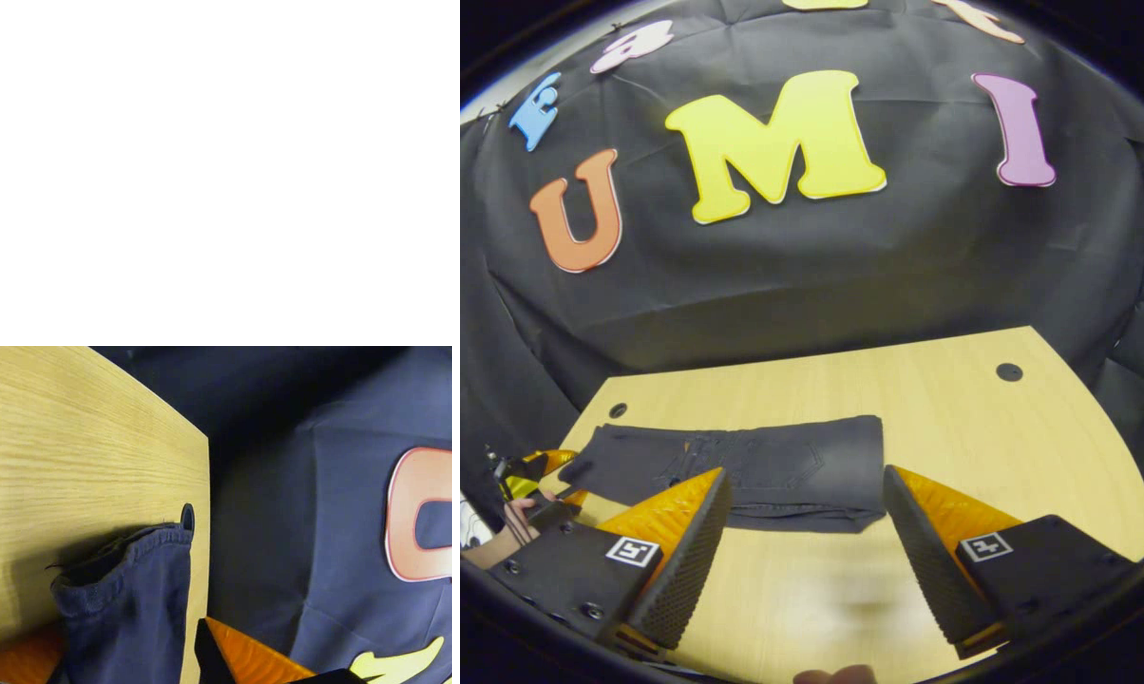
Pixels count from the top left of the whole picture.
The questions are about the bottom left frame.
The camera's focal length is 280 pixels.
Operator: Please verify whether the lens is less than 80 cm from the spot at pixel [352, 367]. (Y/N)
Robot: Y
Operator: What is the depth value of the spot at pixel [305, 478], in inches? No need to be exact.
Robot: 18 in, roughly.
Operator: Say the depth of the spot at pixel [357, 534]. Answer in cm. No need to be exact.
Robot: It's 46 cm away.
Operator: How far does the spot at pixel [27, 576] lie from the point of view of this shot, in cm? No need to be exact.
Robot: 9 cm.
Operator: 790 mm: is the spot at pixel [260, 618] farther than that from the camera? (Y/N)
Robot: N
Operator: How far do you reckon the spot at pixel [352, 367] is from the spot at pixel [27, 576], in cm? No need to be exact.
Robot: Somewhere around 58 cm.
